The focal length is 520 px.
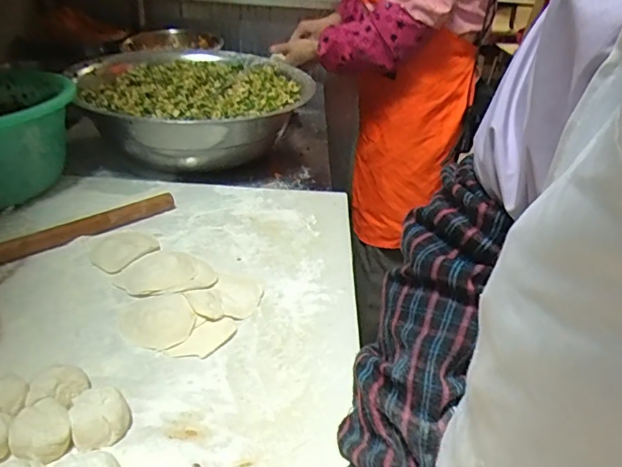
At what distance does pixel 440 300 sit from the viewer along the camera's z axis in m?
0.335

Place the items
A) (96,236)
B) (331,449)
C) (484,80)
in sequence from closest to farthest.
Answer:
1. (331,449)
2. (96,236)
3. (484,80)

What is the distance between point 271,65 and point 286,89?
0.187 m

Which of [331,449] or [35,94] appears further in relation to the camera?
[35,94]

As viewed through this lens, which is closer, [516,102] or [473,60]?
[516,102]

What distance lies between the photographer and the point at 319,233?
0.800m

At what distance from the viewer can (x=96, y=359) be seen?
55.5 centimetres

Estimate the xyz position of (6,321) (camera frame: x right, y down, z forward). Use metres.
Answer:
(-0.345, 0.100, 0.588)

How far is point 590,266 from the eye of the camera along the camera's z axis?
145 millimetres

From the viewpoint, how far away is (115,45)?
1227 millimetres

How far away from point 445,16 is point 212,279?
73.5 cm

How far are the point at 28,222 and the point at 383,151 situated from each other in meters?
0.825

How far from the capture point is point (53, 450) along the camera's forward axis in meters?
0.446

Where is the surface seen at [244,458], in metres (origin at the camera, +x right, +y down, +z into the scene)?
(-0.061, 0.204, 0.470)

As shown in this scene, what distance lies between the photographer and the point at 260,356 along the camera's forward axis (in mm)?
576

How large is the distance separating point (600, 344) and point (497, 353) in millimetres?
42

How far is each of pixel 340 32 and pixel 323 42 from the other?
0.047 m

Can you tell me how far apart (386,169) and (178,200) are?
551mm

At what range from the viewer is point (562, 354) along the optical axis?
0.506ft

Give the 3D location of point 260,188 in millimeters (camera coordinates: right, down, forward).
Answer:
(-89, -80, 918)

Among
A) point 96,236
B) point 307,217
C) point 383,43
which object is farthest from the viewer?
point 383,43

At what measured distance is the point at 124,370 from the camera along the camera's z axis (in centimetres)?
54.6

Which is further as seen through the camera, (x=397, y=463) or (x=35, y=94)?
(x=35, y=94)
